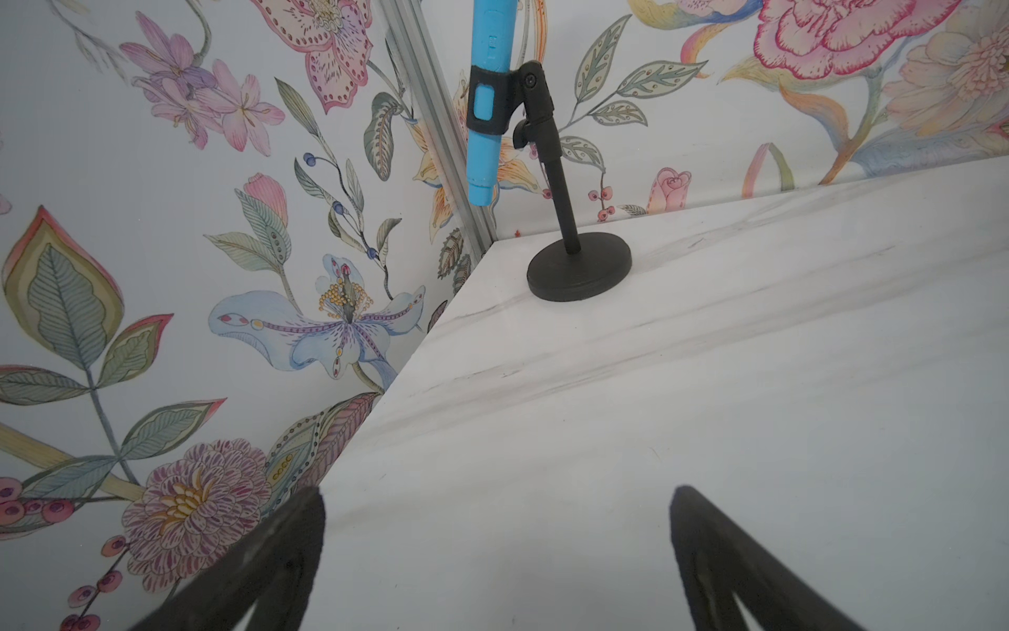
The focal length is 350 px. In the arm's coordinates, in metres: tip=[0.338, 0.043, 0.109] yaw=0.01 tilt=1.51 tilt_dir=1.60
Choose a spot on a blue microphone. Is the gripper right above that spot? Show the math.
Blue microphone: pixel (485, 110)
Where the gripper would land: below the picture
Gap right in the picture: about 0.013 m
Gap up in the picture: about 0.286 m
Picture right, in the arm's axes = (cos(yaw), sin(yaw)) = (cos(0.01), sin(0.01)) = (1.000, 0.010)
Picture up, in the arm's axes = (-sin(yaw), cos(yaw)) = (-0.010, 1.000)
Move = gap right * picture right + gap up * picture up = 0.013 * (1.000, 0.010) + 0.286 * (-0.010, 1.000) = (0.010, 0.286) m
Target = tip + move = (0.338, 0.043) + (0.010, 0.286) = (0.348, 0.329) m
Distance to move = sqrt(0.010^2 + 0.286^2) = 0.286 m
Lined up (within 0.02 m)? 0.286 >= 0.02, so no
